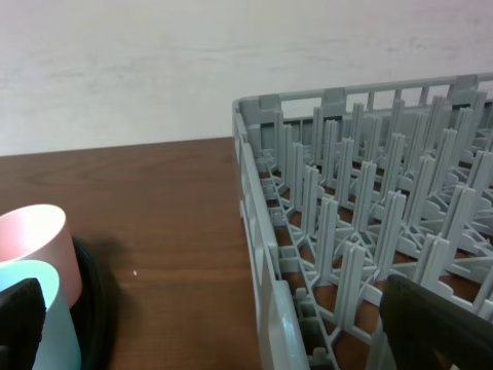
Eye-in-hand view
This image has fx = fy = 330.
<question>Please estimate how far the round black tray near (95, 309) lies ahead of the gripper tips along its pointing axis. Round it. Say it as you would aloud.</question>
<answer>Fourteen centimetres</answer>
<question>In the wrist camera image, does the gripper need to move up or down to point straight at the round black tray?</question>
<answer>Down</answer>
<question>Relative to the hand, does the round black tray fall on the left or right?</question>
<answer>Left</answer>
